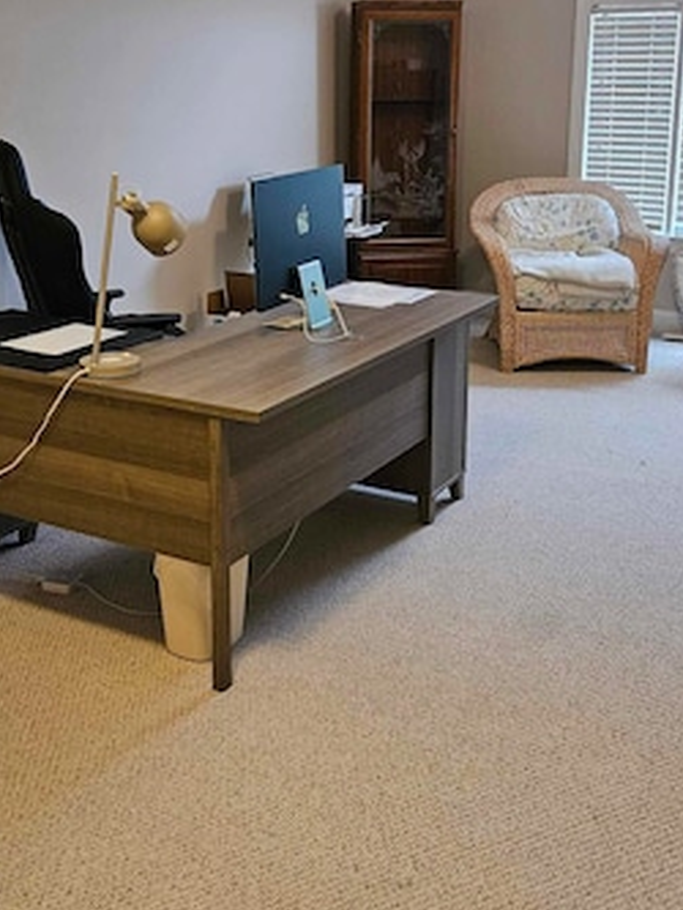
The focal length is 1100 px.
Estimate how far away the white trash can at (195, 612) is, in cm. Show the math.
Endpoints: (199, 564), (199, 663)
Physical span ~ 22.9 cm
Apparent span = 663 - 564 = 99 px
Distance = focal length * physical span / apparent span = 1100 * 22.9 / 99 = 254.4 cm
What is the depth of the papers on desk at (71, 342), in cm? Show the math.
Endpoints: (0, 347), (125, 331)
Physical span ~ 32.8 cm
Apparent span = sqrt((125 - 0)**2 + (347 - 331)**2) = 126 px
Distance = focal length * physical span / apparent span = 1100 * 32.8 / 126 = 286.3 cm
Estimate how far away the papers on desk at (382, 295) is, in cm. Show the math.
Endpoints: (329, 289), (423, 300)
Physical span ~ 29.9 cm
Apparent span = sqrt((423 - 329)**2 + (300 - 289)**2) = 95 px
Distance = focal length * physical span / apparent span = 1100 * 29.9 / 95 = 346.2 cm
